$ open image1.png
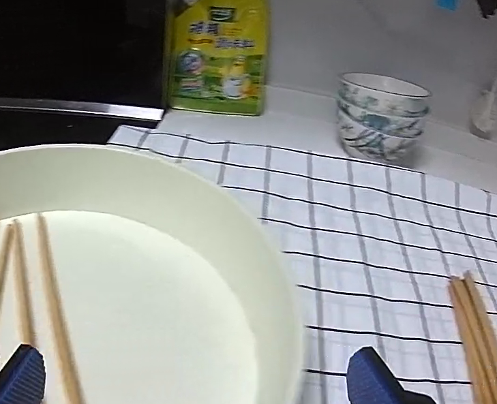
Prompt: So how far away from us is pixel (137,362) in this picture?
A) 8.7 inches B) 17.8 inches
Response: A

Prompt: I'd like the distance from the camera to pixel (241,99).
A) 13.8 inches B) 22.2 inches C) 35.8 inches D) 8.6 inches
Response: B

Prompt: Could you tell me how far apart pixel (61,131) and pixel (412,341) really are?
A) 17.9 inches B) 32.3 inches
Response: A

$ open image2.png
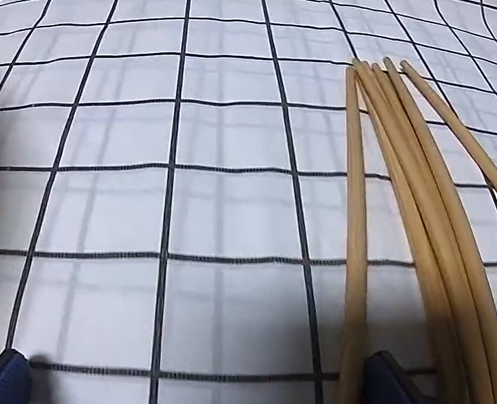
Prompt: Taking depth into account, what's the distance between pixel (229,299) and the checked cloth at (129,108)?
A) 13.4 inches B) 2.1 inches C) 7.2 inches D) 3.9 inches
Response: D

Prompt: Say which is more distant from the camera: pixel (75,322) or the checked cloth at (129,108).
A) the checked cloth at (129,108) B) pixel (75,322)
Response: A

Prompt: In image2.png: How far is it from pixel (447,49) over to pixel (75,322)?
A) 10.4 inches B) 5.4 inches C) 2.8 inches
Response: A

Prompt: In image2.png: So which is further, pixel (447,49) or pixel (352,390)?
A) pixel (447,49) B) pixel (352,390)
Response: A

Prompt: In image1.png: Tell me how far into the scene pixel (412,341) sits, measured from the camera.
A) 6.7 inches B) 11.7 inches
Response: B

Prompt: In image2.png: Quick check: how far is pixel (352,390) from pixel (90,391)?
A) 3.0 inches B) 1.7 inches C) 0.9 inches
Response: A

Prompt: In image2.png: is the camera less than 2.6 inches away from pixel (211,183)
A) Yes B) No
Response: B

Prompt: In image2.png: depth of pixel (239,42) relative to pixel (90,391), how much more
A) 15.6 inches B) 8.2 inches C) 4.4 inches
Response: C

